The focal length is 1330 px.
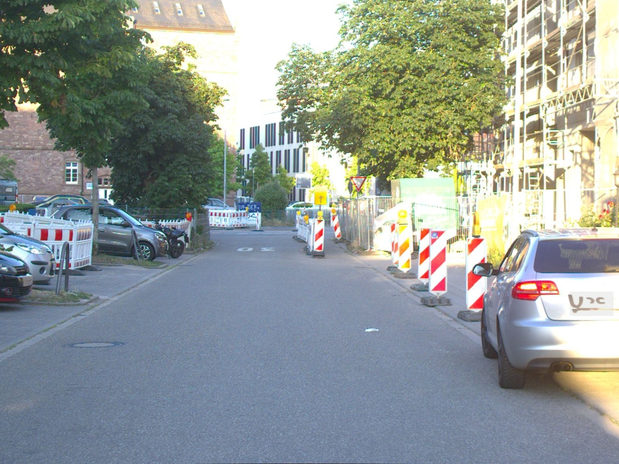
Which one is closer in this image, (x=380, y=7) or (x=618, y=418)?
(x=618, y=418)

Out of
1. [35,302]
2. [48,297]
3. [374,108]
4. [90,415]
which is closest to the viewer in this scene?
[90,415]

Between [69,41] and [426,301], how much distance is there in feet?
27.6

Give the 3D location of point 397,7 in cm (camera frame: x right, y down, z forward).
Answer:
(325, -826, 4906)

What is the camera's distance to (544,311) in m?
10.9

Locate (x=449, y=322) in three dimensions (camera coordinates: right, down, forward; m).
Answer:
(2.09, 1.34, 19.81)

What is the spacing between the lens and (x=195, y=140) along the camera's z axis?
4921cm

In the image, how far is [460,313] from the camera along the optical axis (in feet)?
70.2

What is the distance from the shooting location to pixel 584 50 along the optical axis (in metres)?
44.8

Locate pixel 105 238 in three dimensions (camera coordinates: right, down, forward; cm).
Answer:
(-542, 18, 3523)

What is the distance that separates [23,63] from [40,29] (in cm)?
60

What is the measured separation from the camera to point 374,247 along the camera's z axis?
1928 inches

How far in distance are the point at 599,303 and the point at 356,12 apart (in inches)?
1562

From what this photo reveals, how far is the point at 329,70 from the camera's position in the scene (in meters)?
50.5

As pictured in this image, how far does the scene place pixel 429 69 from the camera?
155 ft

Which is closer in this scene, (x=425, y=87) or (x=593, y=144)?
(x=593, y=144)

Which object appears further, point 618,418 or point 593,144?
point 593,144

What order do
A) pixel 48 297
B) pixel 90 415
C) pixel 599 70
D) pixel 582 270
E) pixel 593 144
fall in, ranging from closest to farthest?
pixel 90 415 → pixel 582 270 → pixel 48 297 → pixel 599 70 → pixel 593 144

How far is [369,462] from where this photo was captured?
845cm

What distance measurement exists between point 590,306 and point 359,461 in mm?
3347

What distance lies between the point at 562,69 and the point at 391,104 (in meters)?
6.78

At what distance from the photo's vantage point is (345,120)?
48.0 meters

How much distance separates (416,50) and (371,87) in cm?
263
